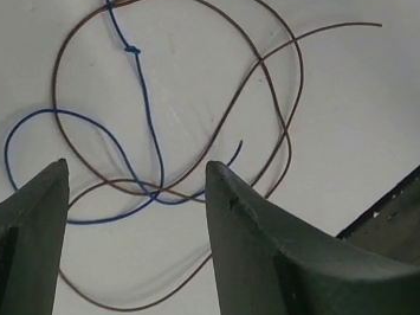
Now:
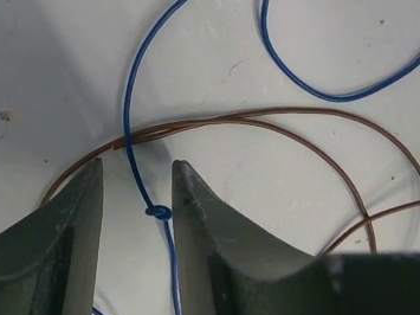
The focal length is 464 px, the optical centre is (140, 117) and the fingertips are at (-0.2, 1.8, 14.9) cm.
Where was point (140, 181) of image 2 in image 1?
[118, 30]
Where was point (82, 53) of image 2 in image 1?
out of view
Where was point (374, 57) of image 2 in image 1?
out of view
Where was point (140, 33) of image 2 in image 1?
out of view
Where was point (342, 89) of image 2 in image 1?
out of view
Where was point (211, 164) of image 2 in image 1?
[159, 23]
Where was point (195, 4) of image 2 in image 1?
out of view
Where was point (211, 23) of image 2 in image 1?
out of view
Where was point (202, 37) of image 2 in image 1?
out of view
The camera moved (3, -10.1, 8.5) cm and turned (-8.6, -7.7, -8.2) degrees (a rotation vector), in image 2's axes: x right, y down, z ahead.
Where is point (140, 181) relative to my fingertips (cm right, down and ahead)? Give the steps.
Same point in image 1: (118, 30)
Lens distortion: small
Without the rotation = (118, 30) rotated by (8.6, 7.7, 8.2) degrees = (199, -43)
Disparity in y = -43 - 181 = -224 px
Pixels from centre = -43 - 117 = -160 px
Depth = (focal length * move down - pixels from centre * move ahead) / disparity = (464 * (-10.1) - (-160) * 8.5) / (-224) = (-4686.4 - (-1360)) / (-224) = -3326.4 / (-224) = 14.8 cm
Right of the camera = (x - centre x) * depth / focal length = (140 - 140) * 14.8 / 464 = 0.0 cm
Down from the camera = (y - centre y) * depth / focal length = (181 - 117) * 14.8 / 464 = 2.0 cm
From the fingertips = (right, down, depth) - fingertips = (0.0, 2.0, 14.8) - (-0.2, 1.8, 14.9) = (0.2, 0.2, -0.1) cm
Between the fingers? yes
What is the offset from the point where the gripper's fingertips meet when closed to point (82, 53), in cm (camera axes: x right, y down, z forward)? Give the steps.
Same point in image 1: out of view, so can't triangulate
Depth ≈ 13.9 cm
Right of the camera = (x - centre x) * depth / focal length = (82 - 140) * 13.9 / 464 = -1.7 cm
Down from the camera = (y - centre y) * depth / focal length = (53 - 117) * 13.9 / 464 = -1.9 cm
From the fingertips = (right, down, depth) - fingertips = (-1.7, -1.9, 13.9) - (-0.2, 1.8, 14.9) = (-1.5, -3.7, -1.0) cm
Between the fingers? no
